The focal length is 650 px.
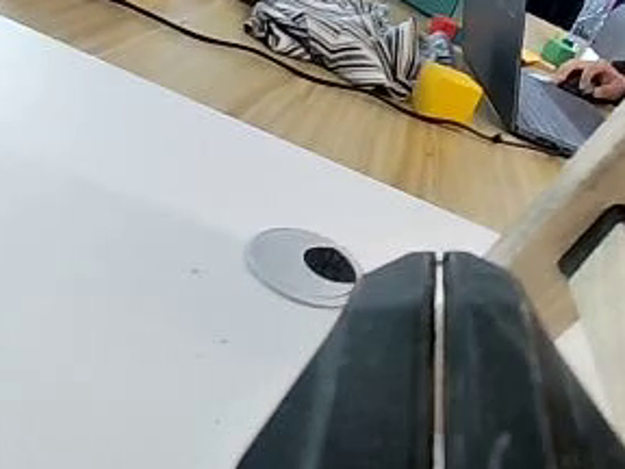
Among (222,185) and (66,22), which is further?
(66,22)

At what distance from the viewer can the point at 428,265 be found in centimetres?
8.7

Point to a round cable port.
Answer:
(298,268)

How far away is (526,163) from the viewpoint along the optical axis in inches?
23.43

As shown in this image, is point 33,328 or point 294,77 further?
point 294,77

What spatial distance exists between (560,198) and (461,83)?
0.487m

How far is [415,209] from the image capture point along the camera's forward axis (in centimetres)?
39.8

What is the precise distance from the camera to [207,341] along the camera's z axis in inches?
9.96

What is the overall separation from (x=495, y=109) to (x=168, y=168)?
47.8 cm

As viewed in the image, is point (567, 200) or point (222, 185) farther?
point (222, 185)

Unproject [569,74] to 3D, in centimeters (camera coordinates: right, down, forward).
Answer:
(40.0, -24.9, 96.6)

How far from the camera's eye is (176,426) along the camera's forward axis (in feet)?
0.718

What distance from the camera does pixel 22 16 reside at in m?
0.451

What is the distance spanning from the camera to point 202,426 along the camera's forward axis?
222 mm

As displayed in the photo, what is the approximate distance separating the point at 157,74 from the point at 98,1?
0.114m

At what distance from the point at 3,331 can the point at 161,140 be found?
15.3 cm

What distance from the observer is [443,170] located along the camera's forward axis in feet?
1.669

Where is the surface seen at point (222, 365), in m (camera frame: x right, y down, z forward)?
(-0.031, 0.047, 0.246)
